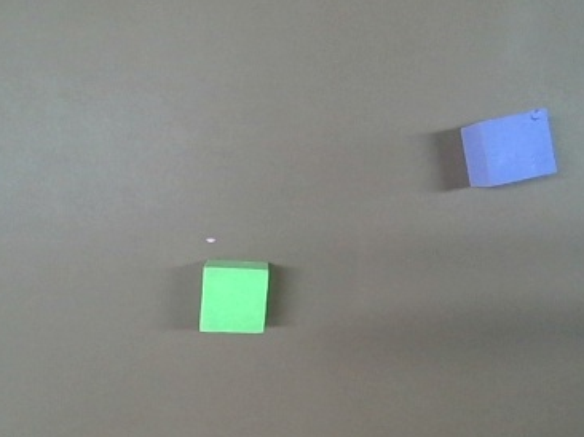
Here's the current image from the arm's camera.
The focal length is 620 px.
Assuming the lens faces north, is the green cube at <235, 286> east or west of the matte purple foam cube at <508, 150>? west
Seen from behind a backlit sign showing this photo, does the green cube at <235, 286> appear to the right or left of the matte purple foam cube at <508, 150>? right
